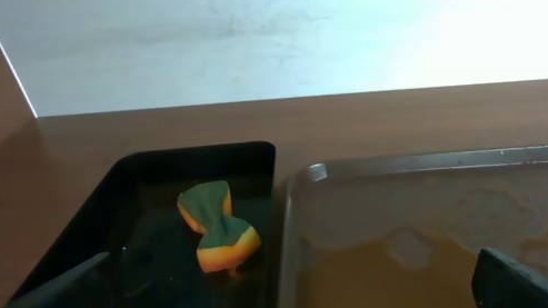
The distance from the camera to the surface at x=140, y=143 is 0.55 metres.
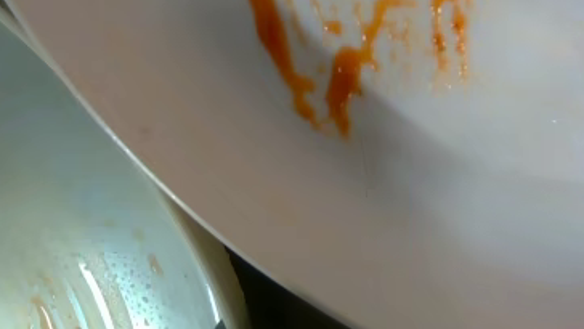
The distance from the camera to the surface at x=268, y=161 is 0.08 metres.
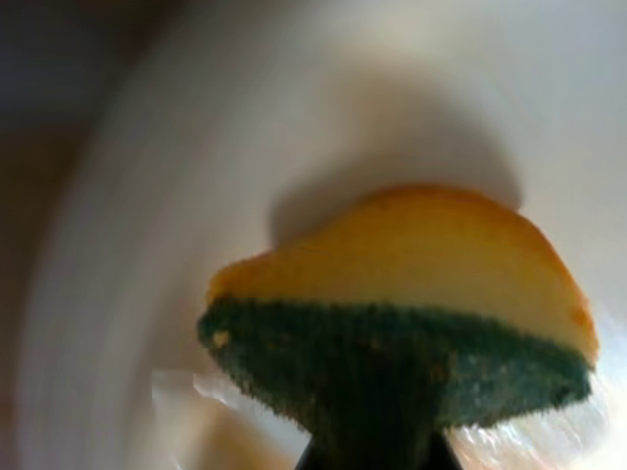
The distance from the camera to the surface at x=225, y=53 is 0.07 metres.
